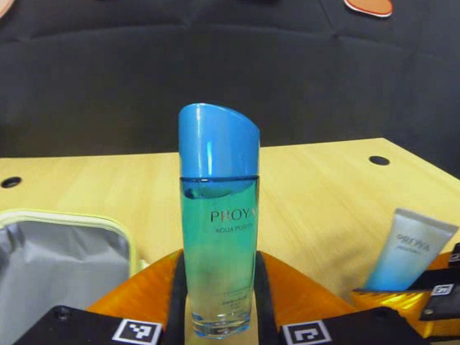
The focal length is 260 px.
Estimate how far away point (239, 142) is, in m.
0.11
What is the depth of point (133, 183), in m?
0.51
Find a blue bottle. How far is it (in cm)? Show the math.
Pixel: (218, 130)
Edges: (181, 221), (257, 221)
Size in pixels = 257 - 181 = 76 px
True size: about 3.4 cm
Distance from the camera = focal length * true size / size in pixels = 260 * 3.4 / 76 = 11.6 cm
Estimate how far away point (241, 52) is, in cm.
53.5
